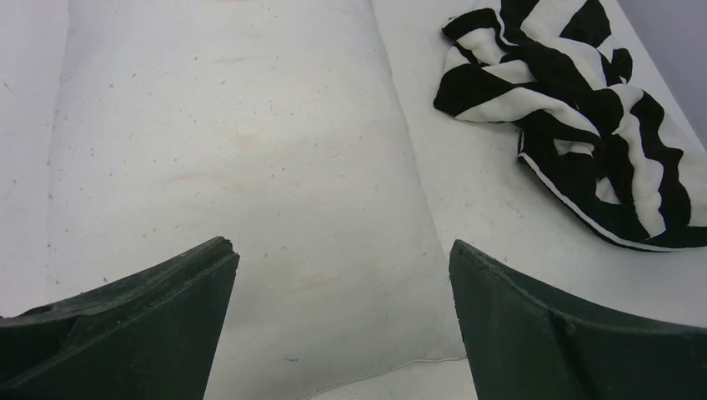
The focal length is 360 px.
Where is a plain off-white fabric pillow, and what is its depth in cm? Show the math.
Position in the image: (283, 171)
Edges: (52, 200), (424, 200)
Span in pixels = 424 - 52 = 372 px
Real span ≈ 23.8 cm
Depth = focal length · real span / span in pixels = 360 · 23.8 / 372 = 23.0 cm
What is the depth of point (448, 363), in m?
0.390
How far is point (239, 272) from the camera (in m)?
0.212
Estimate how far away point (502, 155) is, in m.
0.483
